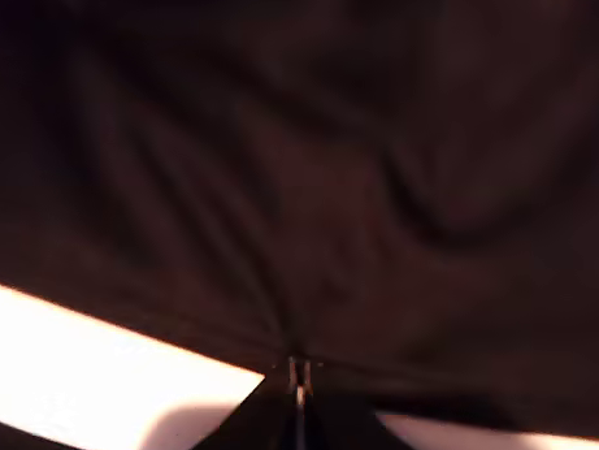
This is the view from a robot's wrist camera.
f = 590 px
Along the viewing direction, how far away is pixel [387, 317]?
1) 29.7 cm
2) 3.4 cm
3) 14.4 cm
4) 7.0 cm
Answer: 3
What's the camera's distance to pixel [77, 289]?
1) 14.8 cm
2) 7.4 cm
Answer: 1
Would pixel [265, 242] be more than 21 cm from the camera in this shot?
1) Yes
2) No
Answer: 2
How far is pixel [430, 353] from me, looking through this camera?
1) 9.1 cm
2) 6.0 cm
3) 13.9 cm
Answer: 3
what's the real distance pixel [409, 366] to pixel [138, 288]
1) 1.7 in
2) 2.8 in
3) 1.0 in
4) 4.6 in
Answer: 2
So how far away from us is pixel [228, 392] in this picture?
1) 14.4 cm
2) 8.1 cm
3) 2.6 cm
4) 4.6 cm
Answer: 1
